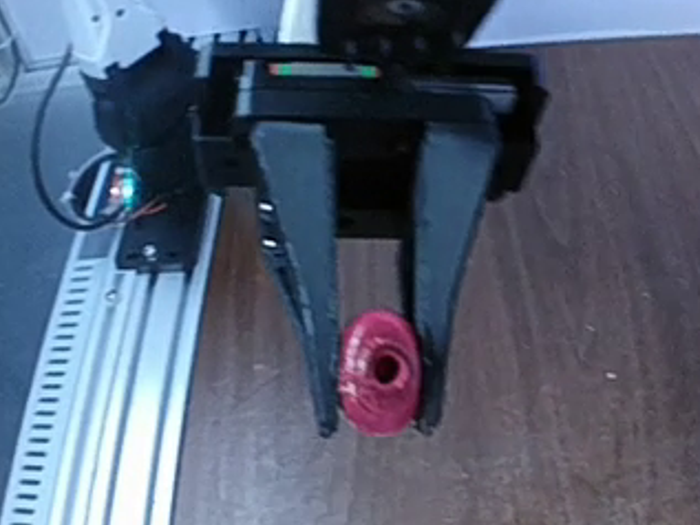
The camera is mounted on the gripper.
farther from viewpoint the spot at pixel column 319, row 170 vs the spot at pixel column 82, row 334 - The spot at pixel column 82, row 334.
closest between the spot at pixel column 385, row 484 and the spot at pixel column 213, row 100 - The spot at pixel column 213, row 100.
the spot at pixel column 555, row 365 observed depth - 19.1 inches.
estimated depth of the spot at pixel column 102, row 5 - 18.8 inches.
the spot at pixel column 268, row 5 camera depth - 29.7 inches.
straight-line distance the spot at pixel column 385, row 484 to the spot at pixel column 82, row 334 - 10.3 inches.
